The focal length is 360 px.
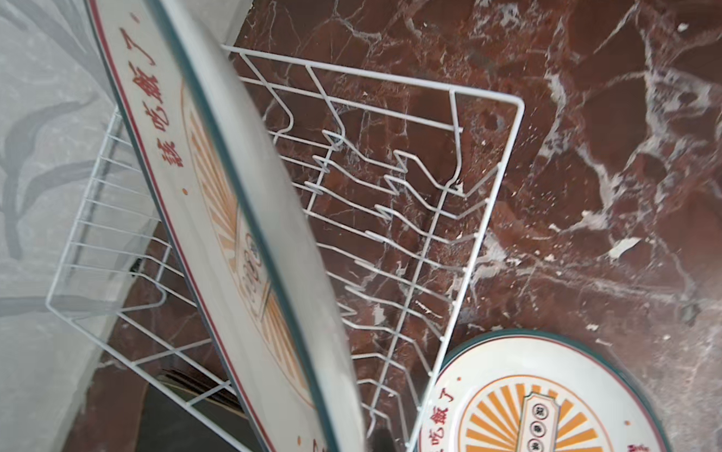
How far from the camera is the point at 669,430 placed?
29.7cm

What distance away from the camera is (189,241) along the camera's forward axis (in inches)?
6.99

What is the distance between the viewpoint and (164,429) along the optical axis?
0.432 meters

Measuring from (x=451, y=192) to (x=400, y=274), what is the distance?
101mm

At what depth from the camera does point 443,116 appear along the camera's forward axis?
1.379ft

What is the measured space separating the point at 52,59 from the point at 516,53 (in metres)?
0.523

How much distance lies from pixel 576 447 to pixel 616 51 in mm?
350

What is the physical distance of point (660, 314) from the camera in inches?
12.38

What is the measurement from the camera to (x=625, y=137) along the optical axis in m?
0.350

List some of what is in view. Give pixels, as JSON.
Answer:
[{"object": "upright plate", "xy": [206, 254]}]

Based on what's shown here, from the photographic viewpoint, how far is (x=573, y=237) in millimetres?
350

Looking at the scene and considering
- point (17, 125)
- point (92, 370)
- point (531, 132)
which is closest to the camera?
point (531, 132)

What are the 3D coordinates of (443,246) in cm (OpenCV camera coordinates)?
(8.8, 2.1, 39.2)

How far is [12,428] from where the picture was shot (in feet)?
1.706

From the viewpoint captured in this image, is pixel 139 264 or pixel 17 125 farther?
pixel 139 264

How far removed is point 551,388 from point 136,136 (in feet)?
1.160

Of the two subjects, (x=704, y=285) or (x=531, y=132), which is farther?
(x=531, y=132)

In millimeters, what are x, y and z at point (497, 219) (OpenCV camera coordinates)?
(142, -6, 378)
